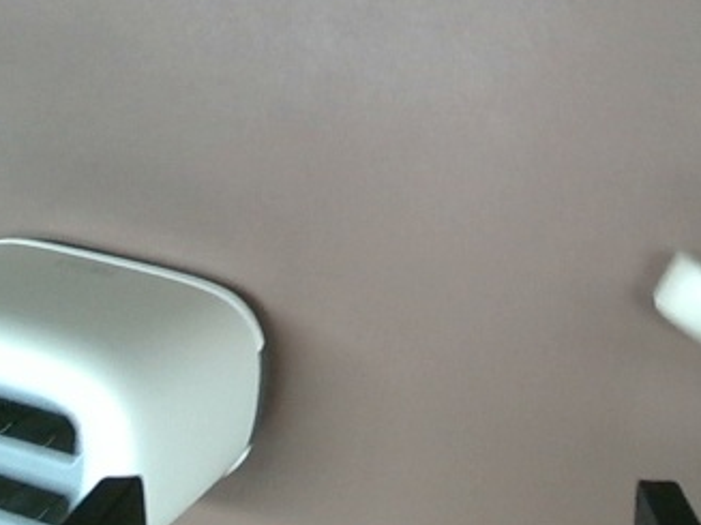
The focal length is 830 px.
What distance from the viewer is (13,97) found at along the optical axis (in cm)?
59.0

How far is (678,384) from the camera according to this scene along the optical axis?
1.603 ft

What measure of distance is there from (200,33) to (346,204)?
0.145 meters

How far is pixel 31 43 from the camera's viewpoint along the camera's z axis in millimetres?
578

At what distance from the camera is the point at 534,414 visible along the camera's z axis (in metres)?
0.520

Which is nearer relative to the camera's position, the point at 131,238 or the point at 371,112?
the point at 371,112

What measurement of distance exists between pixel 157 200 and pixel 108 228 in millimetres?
43

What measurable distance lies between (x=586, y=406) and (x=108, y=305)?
0.292 metres

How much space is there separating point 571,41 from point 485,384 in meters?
0.218

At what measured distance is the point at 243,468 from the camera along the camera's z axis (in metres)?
0.591

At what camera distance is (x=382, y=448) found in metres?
0.556

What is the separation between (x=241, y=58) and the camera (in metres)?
0.534

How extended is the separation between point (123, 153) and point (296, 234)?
5.22 inches

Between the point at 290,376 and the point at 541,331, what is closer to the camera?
the point at 541,331

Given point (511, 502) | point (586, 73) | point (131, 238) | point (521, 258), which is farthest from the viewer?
point (131, 238)

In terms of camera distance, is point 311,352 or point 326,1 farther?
point 311,352

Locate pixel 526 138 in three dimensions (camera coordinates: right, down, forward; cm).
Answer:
(10.6, -7.5, 48.8)

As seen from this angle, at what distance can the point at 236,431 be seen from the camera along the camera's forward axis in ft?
1.753

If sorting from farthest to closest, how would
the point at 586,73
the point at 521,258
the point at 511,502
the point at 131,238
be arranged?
the point at 131,238 > the point at 511,502 > the point at 521,258 > the point at 586,73

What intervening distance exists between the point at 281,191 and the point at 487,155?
0.136m

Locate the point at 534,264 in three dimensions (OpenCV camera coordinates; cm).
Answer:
(11.3, 0.1, 50.1)

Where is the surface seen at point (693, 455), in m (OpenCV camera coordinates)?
(0.209, 0.118, 0.494)

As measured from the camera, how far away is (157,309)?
0.506m
